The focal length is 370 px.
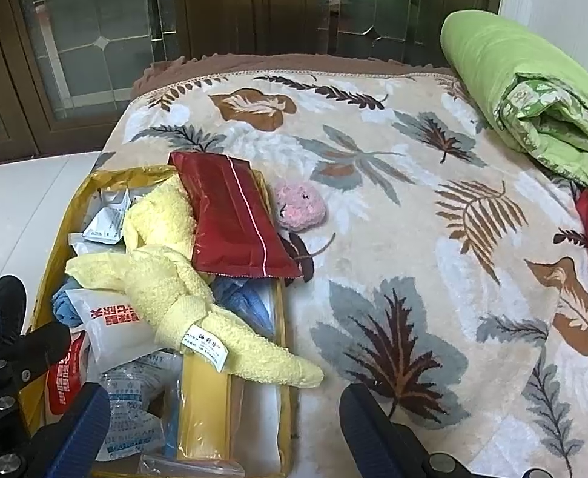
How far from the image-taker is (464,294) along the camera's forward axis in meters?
0.354

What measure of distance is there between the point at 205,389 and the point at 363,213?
0.270m

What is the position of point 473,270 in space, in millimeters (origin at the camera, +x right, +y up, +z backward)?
(199, -28, -378)

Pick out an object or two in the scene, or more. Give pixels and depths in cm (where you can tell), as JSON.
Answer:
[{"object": "folded green quilt", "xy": [544, 91]}, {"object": "dark red pouch", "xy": [235, 218], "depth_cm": 28.7}, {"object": "yellow towel", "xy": [181, 291], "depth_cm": 21.8}]

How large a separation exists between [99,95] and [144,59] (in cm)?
21.9

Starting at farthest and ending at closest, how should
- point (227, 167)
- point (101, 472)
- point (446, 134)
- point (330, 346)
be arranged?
point (446, 134), point (227, 167), point (330, 346), point (101, 472)

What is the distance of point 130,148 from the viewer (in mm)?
475

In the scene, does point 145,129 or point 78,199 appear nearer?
point 78,199

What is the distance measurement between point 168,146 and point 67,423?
440 mm

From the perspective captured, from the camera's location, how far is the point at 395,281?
356 mm

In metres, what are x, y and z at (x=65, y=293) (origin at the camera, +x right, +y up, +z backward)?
(-0.175, -0.039, -0.247)

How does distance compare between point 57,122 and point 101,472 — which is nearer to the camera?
point 101,472

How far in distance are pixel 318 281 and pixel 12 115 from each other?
4.616 feet

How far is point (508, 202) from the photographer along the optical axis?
456mm

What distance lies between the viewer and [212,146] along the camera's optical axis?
1.483 ft

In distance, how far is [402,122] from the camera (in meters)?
0.576

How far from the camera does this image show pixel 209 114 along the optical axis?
20.67 inches

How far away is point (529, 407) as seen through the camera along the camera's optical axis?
27.2 cm
